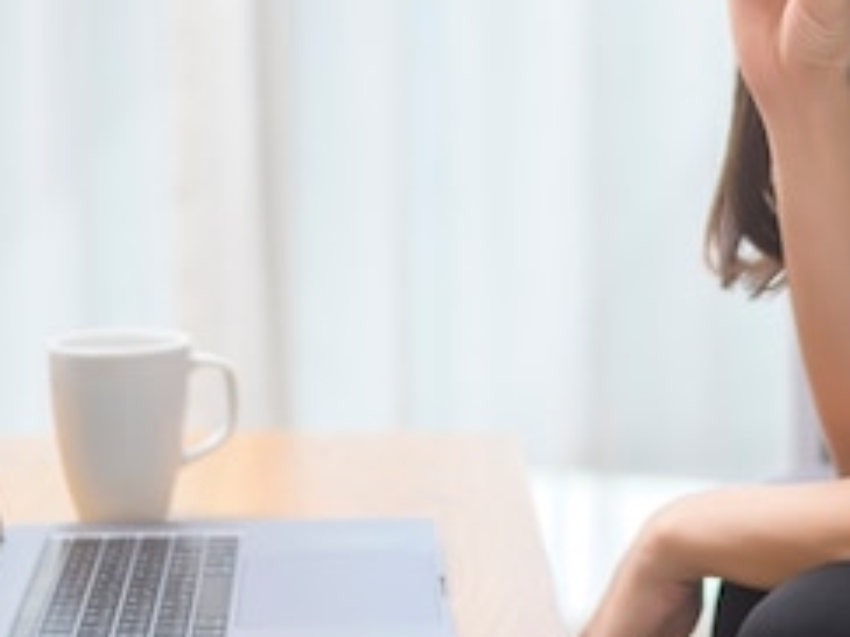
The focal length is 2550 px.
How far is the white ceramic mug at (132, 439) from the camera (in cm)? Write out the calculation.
Opposite edges: (144, 331), (144, 523)
Physical size: about 11.2 cm
Size in pixels = 523 - 331 = 192 px
Depth = focal length * physical size / size in pixels = 2550 * 11.2 / 192 = 148.8 cm
